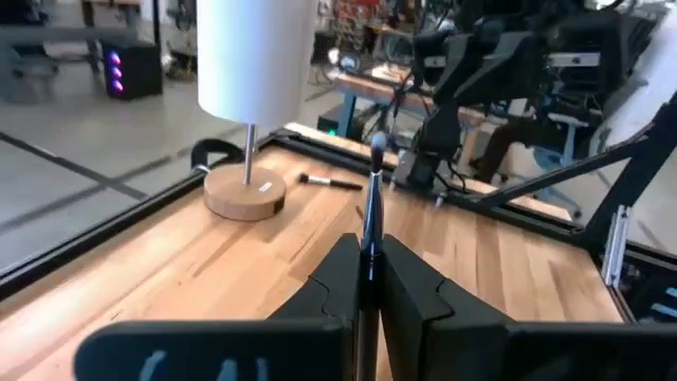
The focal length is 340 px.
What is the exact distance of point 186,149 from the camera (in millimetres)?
2924

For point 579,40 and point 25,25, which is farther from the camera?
point 25,25

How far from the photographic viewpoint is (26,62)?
3404mm

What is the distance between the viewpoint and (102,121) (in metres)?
3.104

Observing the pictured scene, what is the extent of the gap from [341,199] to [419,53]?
0.352 meters

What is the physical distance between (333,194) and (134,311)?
1.320ft

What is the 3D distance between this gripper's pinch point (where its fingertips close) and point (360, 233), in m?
0.485

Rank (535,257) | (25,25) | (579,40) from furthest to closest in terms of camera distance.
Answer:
(25,25), (535,257), (579,40)

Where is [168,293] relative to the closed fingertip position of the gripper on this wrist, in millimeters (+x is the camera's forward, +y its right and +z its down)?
(295, -215, 100)

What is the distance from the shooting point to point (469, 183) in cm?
85.9

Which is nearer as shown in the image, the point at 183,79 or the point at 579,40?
the point at 579,40

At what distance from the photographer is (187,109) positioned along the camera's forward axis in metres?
3.732

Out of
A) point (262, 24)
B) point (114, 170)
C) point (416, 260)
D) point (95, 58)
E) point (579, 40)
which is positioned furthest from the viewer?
point (95, 58)

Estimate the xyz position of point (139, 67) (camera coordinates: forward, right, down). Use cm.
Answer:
(362.1, -215.8, -134.4)

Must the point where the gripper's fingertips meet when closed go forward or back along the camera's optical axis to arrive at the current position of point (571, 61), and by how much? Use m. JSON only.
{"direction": "forward", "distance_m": 0.165}

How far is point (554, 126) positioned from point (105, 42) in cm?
403.1

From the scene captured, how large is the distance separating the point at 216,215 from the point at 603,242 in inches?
28.69

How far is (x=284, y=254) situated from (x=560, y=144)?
1.676 meters

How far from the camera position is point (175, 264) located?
1.469ft

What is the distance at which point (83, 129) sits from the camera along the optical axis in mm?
2898

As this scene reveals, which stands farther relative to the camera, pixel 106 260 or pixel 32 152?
pixel 32 152

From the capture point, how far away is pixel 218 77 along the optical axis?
0.442 m

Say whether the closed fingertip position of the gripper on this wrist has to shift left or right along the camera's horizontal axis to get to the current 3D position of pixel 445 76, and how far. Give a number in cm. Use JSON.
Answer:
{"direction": "right", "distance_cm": 8.4}

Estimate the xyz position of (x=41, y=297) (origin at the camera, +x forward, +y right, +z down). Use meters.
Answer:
(0.366, -0.324, 0.113)

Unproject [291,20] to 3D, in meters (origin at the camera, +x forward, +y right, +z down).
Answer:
(0.421, -0.062, -0.213)

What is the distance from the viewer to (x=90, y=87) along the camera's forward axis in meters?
3.766

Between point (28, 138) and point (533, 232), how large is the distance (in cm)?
344.6
